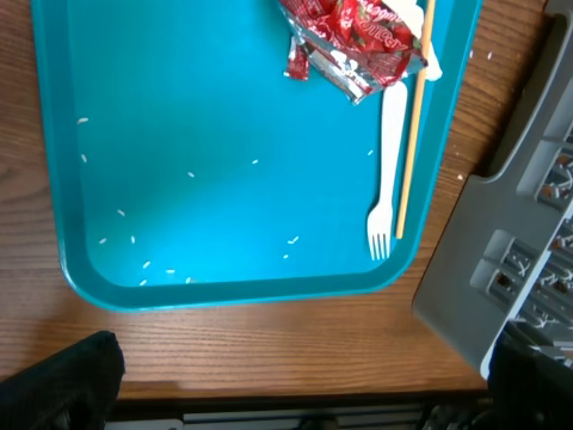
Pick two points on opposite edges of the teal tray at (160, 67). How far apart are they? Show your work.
Actual size ≈ 30.1 cm
Opposite edges: (47, 155), (442, 155)
Size in the image = 442 - 47 = 395 px
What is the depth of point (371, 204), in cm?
35.5
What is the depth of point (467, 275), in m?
0.372
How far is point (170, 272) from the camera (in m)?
0.315
